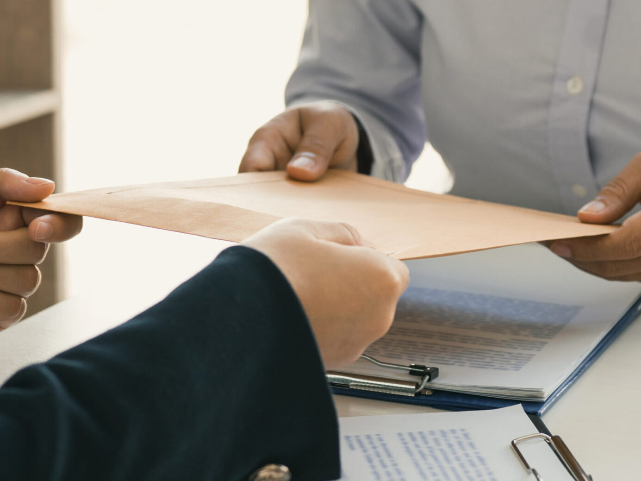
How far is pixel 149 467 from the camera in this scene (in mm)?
701

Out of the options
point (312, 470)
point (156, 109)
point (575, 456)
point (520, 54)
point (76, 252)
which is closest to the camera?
point (312, 470)

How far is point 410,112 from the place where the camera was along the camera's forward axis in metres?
1.81

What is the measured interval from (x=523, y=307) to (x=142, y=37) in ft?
12.2

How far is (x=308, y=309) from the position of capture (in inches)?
31.4

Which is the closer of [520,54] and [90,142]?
[520,54]

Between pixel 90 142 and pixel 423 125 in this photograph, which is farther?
pixel 90 142

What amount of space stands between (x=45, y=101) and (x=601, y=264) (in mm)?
1524

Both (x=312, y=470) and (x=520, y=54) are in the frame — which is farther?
(x=520, y=54)

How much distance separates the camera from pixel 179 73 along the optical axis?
184 inches

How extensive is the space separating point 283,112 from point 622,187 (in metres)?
0.43

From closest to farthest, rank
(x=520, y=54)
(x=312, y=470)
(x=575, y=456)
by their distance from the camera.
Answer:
(x=312, y=470) → (x=575, y=456) → (x=520, y=54)

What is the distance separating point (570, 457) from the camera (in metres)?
0.88

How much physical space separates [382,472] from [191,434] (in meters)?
0.20

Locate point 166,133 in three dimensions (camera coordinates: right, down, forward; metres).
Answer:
(-0.50, -0.35, 4.34)

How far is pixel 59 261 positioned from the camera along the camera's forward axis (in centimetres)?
263

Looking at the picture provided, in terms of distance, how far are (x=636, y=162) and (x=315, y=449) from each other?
530mm

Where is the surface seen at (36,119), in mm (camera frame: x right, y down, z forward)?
(-528, -225, 2526)

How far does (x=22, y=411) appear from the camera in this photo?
697 millimetres

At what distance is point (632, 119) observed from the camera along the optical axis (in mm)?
1531

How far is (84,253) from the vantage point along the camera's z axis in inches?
145

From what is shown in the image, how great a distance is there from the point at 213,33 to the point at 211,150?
0.73 metres

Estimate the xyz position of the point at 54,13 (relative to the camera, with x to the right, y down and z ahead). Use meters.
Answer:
(-0.48, -0.41, 2.44)
